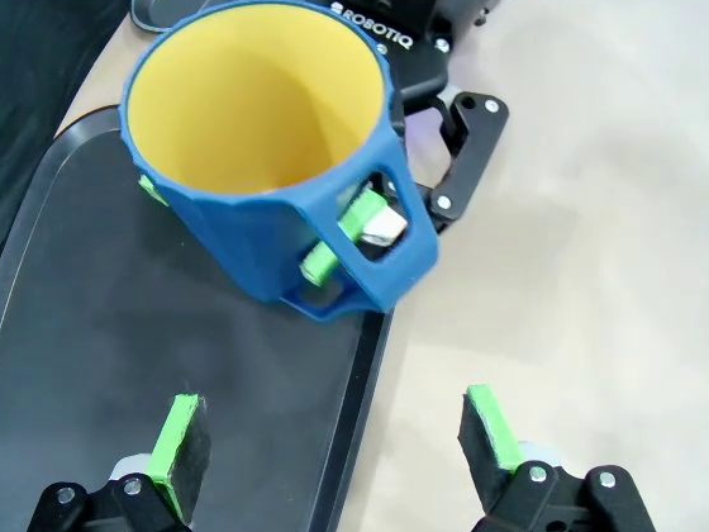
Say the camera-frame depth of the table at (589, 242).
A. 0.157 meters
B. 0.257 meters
B
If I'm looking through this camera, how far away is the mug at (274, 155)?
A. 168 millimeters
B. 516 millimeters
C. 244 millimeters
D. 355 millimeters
A
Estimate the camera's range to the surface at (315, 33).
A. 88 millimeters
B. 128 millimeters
B
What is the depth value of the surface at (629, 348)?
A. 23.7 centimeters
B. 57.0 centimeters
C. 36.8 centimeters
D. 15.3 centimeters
A
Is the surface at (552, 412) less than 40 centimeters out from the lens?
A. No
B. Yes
B
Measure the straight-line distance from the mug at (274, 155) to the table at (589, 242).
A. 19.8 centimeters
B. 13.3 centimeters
A
